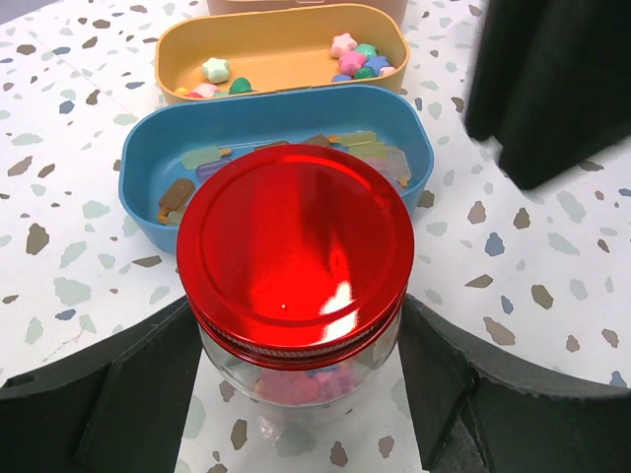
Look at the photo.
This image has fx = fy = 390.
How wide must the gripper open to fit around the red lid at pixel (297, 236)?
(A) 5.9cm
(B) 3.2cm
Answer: (A)
